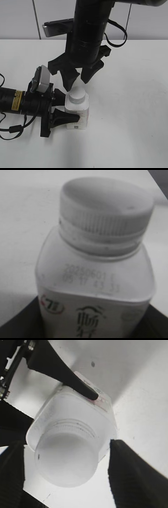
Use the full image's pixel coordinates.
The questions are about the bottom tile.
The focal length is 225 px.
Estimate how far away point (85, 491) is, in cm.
28.4
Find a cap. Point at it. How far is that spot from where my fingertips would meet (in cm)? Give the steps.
Where the fingertips would meet: at (66, 456), depth ≈ 12.1 cm
Cap: at (66, 461), depth ≈ 13.2 cm
Forward = object depth - fingertip depth = 13.2 - 12.1 = 1.1 cm
Right of the fingertips ≈ 0.0 cm
Down from the fingertips ≈ 0.5 cm
Total distance = √(forward² + right² + down²) = √(1.1² + 0.0² + 0.5²) = 1.2 cm
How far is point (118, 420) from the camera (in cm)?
25.1
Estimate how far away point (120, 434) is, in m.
0.256
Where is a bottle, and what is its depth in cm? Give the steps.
Location: (79, 411)
Edge pixels: (40, 409), (102, 458)
Apparent span = √((102 - 40)² + (458 - 409)²) = 79 px
Physical span ≈ 5.6 cm
Distance = focal length × physical span / apparent span = 225 × 5.6 / 79 = 15.9 cm
